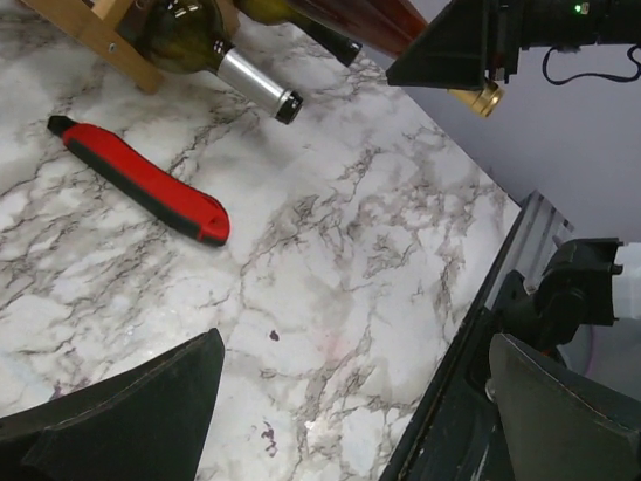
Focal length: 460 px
the red utility knife width across (metres) = 0.032
closer: the wooden wine rack or the dark amber wine bottle at <183, 40> = wooden wine rack
the red utility knife end-to-end length (metres) = 0.161
